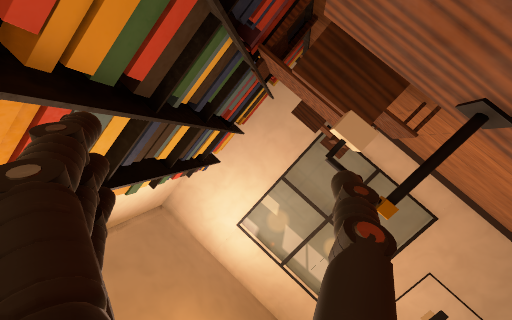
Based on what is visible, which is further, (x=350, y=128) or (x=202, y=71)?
(x=202, y=71)

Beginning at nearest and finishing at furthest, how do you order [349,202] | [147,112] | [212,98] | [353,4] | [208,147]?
[349,202]
[353,4]
[147,112]
[212,98]
[208,147]

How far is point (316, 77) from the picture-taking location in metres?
0.97

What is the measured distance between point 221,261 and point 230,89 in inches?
144.24

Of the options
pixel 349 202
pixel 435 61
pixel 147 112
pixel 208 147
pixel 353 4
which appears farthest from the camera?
pixel 208 147

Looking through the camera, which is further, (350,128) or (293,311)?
(293,311)

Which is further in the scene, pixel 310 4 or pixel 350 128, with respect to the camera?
pixel 310 4

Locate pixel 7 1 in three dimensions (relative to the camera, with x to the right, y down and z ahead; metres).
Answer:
(-0.722, -0.461, 0.642)

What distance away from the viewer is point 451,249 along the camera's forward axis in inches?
145.68

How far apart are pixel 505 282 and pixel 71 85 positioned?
6002 mm

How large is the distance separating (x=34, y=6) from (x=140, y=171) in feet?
4.90

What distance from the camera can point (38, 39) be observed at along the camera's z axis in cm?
75.1

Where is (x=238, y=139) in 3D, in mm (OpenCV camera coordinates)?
(-338, -396, 4261)

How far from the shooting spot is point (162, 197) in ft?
14.47

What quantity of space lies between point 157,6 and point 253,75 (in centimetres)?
152.9

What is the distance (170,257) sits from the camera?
3.78m

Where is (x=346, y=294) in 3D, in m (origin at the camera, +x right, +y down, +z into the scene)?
(0.027, 0.040, 0.066)

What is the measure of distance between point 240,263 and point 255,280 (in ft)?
1.46

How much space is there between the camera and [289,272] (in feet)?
13.99

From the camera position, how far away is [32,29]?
71.6 centimetres

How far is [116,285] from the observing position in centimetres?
283.8

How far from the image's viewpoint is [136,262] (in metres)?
3.28

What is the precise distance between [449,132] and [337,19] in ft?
8.02
